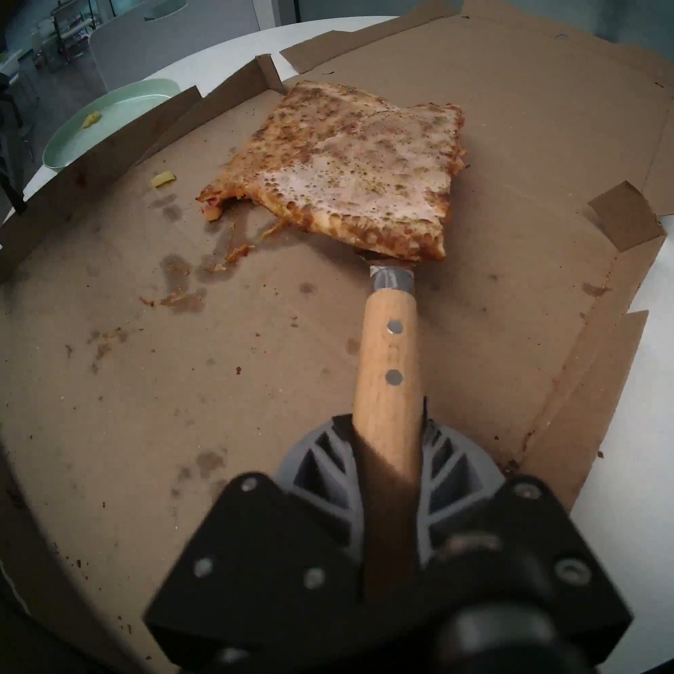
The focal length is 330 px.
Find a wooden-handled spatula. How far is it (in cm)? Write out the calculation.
Position in the image: (389, 357)
Edges: (356, 436), (421, 438)
Span in pixels = sqrt((421 - 356)**2 + (438 - 436)**2) = 65 px
Real span ~ 1.9 cm
Distance = focal length * real span / span in pixels = 330 * 1.9 / 65 = 9.6 cm
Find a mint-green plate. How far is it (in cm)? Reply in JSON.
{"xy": [112, 113], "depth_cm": 34.5}
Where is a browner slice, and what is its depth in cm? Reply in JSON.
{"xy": [295, 126], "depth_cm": 28.7}
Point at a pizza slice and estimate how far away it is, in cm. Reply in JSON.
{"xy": [370, 184], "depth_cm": 17.8}
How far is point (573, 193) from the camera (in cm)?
27.0
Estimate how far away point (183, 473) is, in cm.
16.2
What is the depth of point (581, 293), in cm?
22.1
